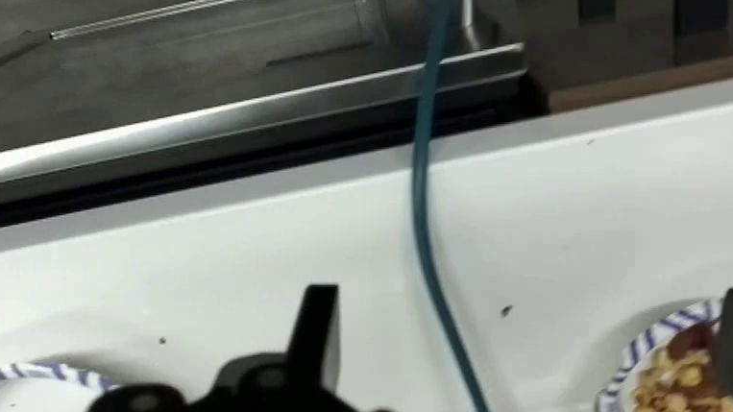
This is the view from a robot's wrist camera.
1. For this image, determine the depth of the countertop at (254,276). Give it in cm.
about 41.2 cm
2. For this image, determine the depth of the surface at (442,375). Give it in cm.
about 44.9 cm
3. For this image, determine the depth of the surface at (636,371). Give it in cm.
about 43.1 cm
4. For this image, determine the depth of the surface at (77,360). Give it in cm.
about 43.2 cm
